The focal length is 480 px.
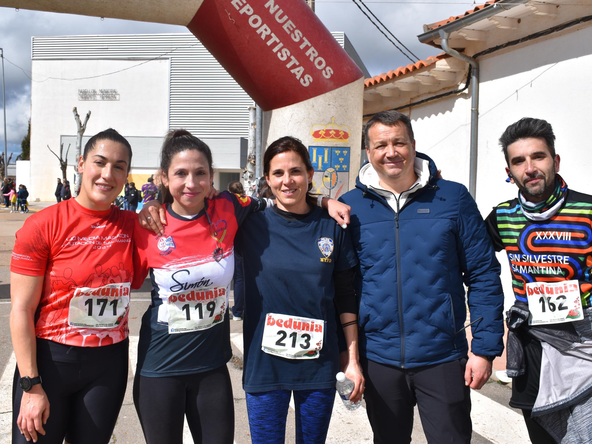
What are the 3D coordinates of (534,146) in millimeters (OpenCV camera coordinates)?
(1210, -383, 2408)

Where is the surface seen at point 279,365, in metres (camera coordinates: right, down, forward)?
(-0.08, 0.69, 2.28)

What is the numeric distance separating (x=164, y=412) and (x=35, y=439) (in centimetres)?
53

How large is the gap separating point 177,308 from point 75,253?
0.51 meters

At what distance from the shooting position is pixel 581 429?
230 cm

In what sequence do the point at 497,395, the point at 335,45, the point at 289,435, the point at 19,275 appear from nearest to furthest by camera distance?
the point at 19,275 < the point at 289,435 < the point at 497,395 < the point at 335,45

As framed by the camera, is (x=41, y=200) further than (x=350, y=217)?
Yes

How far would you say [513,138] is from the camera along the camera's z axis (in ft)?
8.14

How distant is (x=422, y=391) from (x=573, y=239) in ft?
3.43

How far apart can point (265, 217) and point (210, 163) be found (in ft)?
1.33

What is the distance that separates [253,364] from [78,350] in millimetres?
793

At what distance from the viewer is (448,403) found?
2.25 metres

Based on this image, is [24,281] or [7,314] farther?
[7,314]

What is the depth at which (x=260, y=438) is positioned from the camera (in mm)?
2283

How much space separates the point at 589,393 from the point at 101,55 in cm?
3627

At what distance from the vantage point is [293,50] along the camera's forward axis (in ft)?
15.5

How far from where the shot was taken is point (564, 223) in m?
2.33

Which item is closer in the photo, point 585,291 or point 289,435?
point 585,291

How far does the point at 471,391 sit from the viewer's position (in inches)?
168

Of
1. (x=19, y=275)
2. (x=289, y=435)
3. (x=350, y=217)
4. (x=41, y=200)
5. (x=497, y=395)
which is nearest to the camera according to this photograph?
(x=19, y=275)

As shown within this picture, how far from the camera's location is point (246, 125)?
31948mm

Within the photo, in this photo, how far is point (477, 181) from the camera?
7.17m

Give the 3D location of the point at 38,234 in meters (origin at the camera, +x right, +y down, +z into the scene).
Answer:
(-1.12, 0.06, 2.09)
